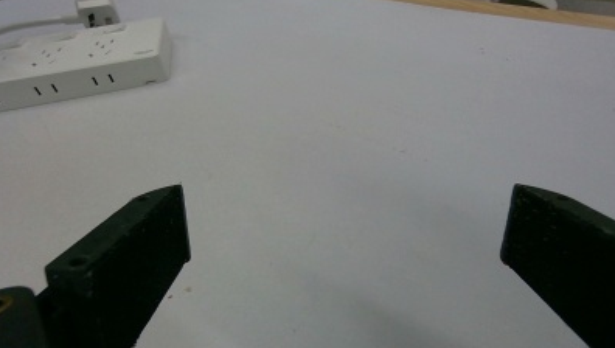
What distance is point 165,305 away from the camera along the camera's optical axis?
14.8cm

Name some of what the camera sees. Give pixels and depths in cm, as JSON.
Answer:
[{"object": "strip", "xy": [70, 58], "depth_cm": 27.9}]

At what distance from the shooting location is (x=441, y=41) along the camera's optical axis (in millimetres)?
303

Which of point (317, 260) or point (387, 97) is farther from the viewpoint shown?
point (387, 97)

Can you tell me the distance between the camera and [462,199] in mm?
176

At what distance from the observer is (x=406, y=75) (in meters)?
0.27

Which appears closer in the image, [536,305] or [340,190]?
[536,305]

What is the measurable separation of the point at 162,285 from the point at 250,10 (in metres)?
0.38

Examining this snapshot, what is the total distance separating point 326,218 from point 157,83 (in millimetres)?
205

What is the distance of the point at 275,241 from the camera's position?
0.17m

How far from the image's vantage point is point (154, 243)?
0.08 metres

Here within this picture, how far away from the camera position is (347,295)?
0.475ft

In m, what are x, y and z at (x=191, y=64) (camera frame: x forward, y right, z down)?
(0.308, -0.105, -0.100)

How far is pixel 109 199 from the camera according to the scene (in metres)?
0.20

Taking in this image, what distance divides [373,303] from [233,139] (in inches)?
5.48

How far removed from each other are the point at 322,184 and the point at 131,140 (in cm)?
14.0

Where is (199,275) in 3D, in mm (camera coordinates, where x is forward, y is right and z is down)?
(158, -50, 47)

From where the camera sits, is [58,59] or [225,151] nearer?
[225,151]
